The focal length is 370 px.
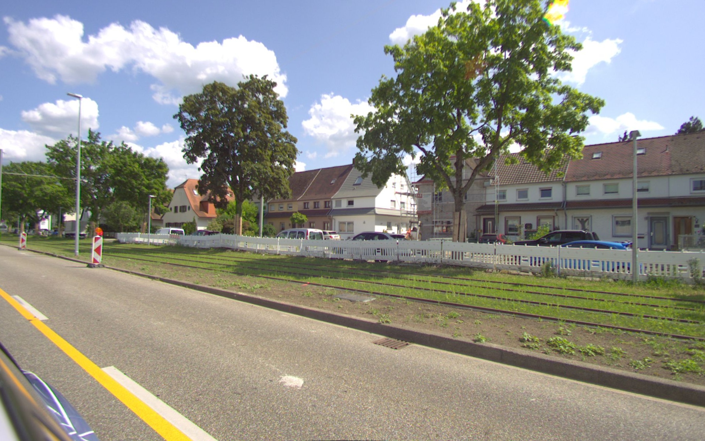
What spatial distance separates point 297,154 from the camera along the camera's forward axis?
28179mm

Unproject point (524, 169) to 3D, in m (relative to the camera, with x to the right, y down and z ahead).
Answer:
(15.81, -4.30, 32.61)

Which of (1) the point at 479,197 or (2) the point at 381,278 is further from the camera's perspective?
(1) the point at 479,197

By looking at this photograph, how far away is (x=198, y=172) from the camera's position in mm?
29390

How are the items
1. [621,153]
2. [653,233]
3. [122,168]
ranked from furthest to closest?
1. [122,168]
2. [621,153]
3. [653,233]

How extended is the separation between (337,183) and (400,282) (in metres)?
36.7

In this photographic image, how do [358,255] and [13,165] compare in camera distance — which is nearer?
[358,255]

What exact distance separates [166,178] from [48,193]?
3147 centimetres

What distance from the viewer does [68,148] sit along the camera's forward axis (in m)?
46.7

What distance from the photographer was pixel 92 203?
50.3 meters

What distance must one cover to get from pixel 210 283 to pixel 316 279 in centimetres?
329

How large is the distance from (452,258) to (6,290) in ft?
48.4

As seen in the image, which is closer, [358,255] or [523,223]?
[358,255]

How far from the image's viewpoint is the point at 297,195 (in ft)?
167

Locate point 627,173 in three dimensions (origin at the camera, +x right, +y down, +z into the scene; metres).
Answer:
(20.31, -3.20, 26.55)

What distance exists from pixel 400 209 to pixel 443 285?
26.0 meters

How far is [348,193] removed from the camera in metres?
44.1

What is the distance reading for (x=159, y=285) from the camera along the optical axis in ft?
34.3

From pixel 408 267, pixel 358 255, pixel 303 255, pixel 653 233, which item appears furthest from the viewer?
pixel 653 233

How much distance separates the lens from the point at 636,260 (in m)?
10.7

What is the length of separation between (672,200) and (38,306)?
32.9 m

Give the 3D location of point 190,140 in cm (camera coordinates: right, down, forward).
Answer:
(-1149, -556, 2683)

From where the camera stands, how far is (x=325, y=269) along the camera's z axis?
1539cm
